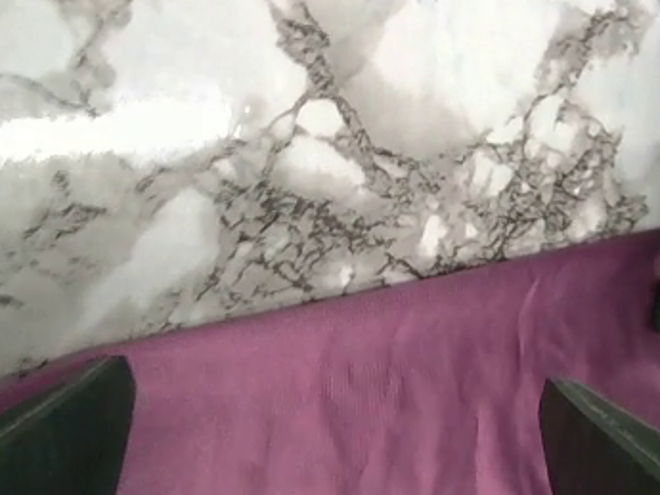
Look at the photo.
### Compute the depth of point <35, 383> in camera coordinates. In inches, please. Leave out the unit.
5.6

### how far apart point <362, 73> and point <634, 339>
In inches, please. Leave out the unit.
9.8

### By how much does the camera's distance to point <138, 96> exceed its distance to point <35, 457> in inches? Leave out the unit.
2.0

### I'd like to know which is nearer the camera: point <201, 480> or point <448, 138>.
point <201, 480>

